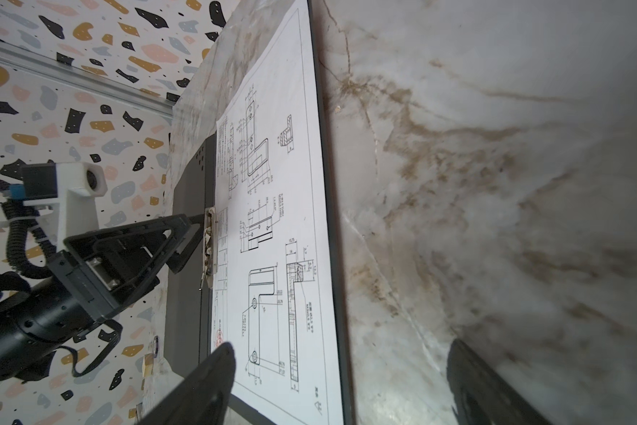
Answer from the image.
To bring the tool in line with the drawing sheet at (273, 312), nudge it left.
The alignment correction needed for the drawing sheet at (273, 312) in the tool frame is 0.052 m left and 0.063 m down.
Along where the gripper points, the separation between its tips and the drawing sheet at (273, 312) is 0.077 m.
